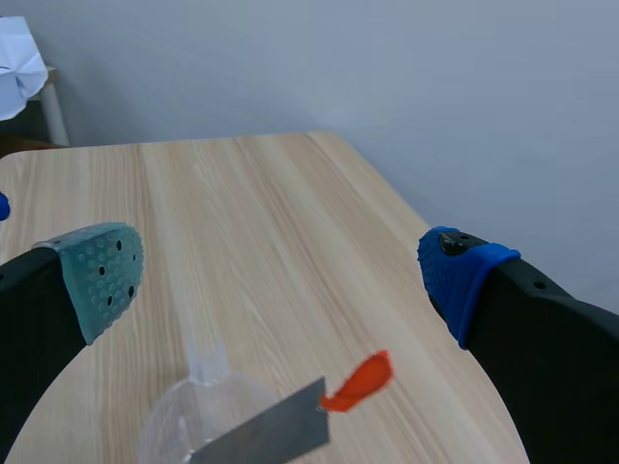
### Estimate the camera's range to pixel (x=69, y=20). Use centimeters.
73.4 centimeters

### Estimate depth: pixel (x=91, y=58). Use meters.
0.780 meters

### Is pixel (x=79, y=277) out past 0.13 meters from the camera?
no

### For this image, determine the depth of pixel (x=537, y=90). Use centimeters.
68.1 centimeters

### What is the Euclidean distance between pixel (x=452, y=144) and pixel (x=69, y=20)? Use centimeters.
80.2 centimeters

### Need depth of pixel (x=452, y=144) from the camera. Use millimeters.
776 millimeters

